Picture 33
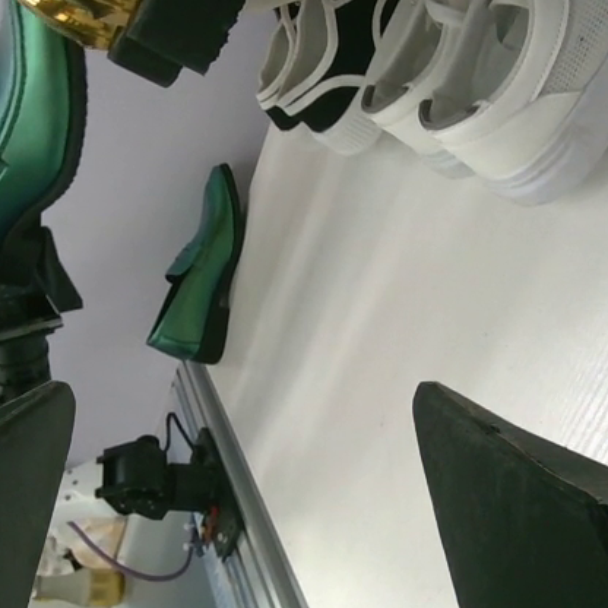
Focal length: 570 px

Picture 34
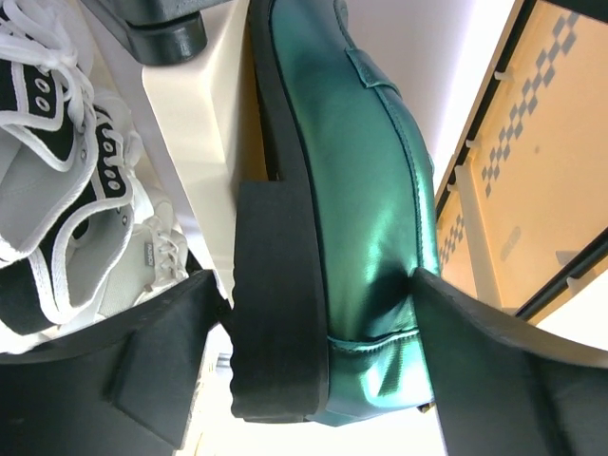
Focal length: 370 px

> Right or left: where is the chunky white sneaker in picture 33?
Right.
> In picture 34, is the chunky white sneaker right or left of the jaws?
Left.
